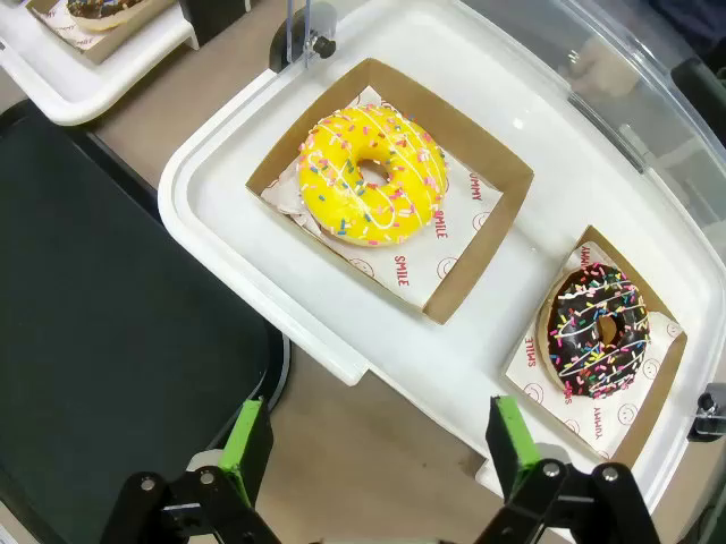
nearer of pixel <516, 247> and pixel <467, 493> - pixel <467, 493>
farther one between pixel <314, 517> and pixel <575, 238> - pixel <575, 238>
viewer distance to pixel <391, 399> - 0.24 meters
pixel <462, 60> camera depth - 0.29 meters
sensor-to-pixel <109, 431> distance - 0.23 meters
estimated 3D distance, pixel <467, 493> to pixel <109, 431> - 0.24 meters
